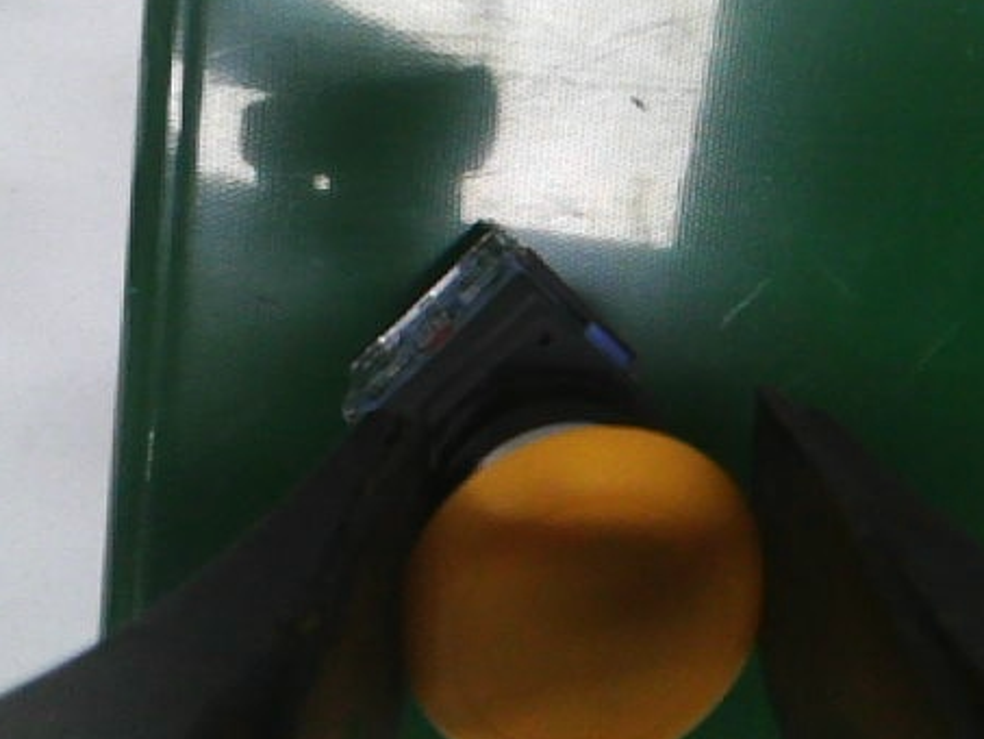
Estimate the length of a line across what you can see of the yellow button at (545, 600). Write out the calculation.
Actual size ≈ 3.7 cm
Opposite edges: (407, 600), (759, 600)
Apparent size = 759 − 407 = 352 px
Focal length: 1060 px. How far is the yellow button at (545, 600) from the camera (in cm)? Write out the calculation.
Distance from the camera = focal length × actual size / apparent size = 1060 × 3.7 / 352 = 11.1 cm
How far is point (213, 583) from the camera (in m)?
0.08
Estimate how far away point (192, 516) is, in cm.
17.8
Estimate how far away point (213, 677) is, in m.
0.07
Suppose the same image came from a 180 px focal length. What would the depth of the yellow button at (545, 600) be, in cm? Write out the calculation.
Distance from the camera = focal length × actual size / apparent size = 180 × 3.7 / 352 = 1.9 cm
